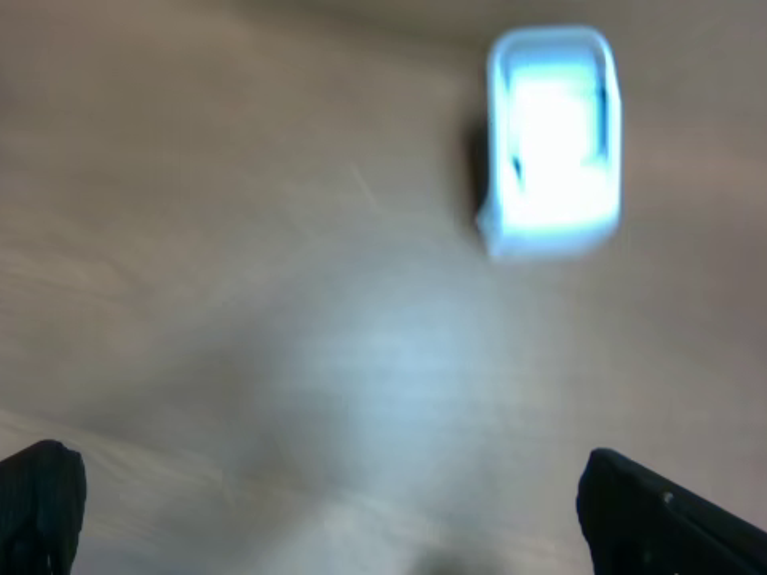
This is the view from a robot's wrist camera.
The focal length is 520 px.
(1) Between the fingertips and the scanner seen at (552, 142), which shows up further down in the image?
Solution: In the image, the fingertips appear further down.
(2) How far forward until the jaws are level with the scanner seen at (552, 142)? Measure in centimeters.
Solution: Around 29.3cm forward.
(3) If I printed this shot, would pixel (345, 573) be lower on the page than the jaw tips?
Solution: Yes.
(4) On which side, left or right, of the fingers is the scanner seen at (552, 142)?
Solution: right
